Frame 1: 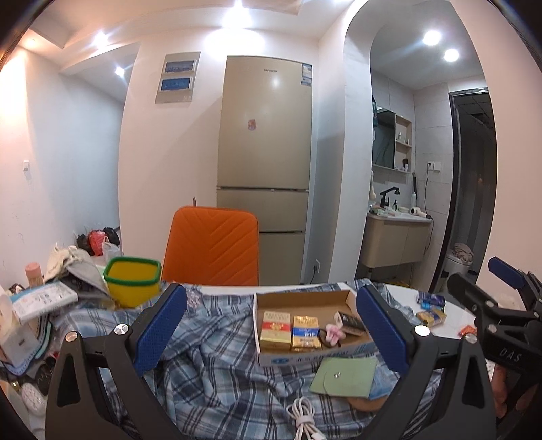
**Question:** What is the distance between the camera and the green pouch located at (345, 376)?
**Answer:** 23.4 cm

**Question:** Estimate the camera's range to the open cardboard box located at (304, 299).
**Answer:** 46.4 cm

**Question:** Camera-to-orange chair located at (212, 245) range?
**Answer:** 72.8 cm

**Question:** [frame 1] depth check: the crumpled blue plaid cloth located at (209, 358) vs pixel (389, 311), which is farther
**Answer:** the crumpled blue plaid cloth located at (209, 358)

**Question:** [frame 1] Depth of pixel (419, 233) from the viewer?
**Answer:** 148.5 cm

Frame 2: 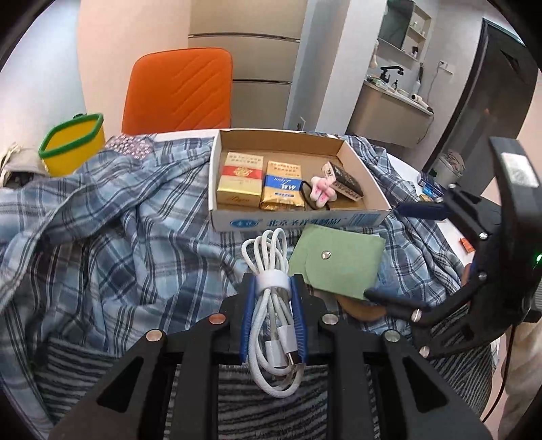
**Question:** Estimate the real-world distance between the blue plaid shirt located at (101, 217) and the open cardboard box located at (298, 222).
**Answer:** 23.1 cm

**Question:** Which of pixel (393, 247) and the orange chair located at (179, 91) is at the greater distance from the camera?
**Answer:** the orange chair located at (179, 91)

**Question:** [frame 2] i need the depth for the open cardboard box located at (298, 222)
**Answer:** 24.1 cm

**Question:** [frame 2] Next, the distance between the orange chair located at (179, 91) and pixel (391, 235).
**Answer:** 62.8 cm

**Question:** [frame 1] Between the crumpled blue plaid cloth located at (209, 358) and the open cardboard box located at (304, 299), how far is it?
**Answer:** 26.2 cm

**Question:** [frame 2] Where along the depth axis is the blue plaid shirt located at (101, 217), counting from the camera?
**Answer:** 17.7 cm

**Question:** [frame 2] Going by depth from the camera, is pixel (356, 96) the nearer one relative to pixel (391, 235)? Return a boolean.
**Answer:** false

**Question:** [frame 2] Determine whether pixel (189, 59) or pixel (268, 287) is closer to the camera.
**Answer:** pixel (268, 287)

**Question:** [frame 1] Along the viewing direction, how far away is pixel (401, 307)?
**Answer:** 40.9 cm

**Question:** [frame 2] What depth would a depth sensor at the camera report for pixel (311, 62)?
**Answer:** 105.4 cm

